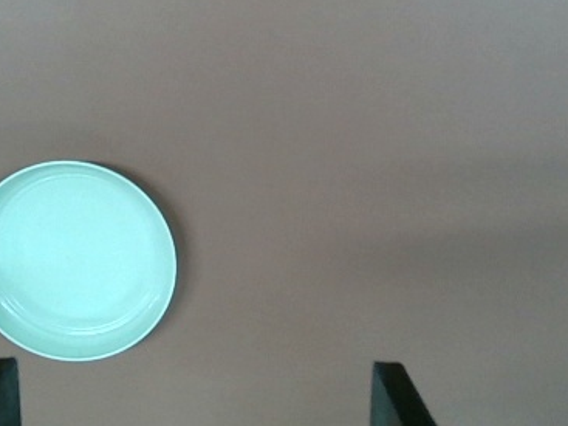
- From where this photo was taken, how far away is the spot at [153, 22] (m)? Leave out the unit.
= 0.526
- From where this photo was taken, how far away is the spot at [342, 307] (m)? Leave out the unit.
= 0.619
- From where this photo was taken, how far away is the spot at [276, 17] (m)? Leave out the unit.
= 0.535
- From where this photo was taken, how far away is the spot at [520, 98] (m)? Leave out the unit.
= 0.576
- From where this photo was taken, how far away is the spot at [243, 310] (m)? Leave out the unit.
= 0.611
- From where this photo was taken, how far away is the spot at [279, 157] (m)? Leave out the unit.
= 0.571
